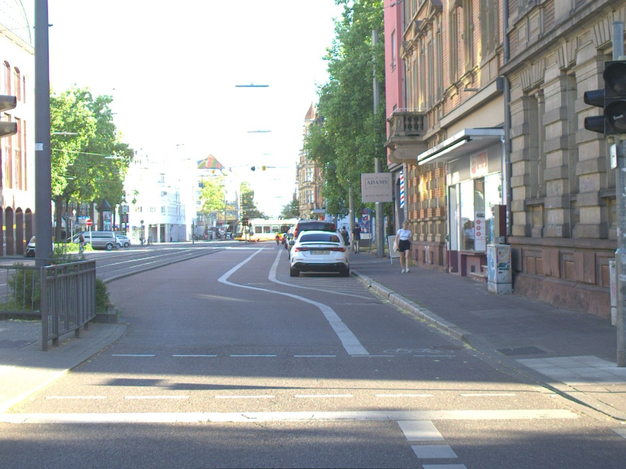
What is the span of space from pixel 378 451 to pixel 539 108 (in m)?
19.4

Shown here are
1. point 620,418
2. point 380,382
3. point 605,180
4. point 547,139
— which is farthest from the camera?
point 547,139

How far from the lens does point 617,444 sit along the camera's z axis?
8999mm

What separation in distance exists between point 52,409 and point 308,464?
11.0 ft

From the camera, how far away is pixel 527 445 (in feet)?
29.2

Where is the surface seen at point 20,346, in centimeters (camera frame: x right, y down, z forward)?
(-350, 133, 1600)

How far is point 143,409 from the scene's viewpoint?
35.7ft

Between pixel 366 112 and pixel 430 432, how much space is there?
5732 cm

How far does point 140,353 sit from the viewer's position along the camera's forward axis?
52.1 feet

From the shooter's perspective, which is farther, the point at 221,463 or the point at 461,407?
the point at 461,407

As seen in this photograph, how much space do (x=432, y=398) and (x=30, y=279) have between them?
11901 millimetres

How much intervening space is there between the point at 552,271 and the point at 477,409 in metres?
15.1

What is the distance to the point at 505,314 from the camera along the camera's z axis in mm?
21744

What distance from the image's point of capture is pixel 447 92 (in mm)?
43039

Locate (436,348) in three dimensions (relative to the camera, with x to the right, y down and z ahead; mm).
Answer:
(1550, 1428, 16932)

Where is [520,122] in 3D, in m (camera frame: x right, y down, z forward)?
(4.46, -2.39, 28.85)

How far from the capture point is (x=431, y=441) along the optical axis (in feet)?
30.0

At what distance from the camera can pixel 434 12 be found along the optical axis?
4619cm

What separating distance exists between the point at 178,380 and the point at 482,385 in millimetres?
2888

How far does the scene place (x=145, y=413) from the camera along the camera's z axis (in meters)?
10.6

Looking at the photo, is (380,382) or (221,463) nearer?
(221,463)

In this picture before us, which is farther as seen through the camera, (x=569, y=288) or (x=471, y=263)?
(x=471, y=263)

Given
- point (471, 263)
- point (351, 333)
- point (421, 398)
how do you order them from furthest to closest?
1. point (471, 263)
2. point (351, 333)
3. point (421, 398)
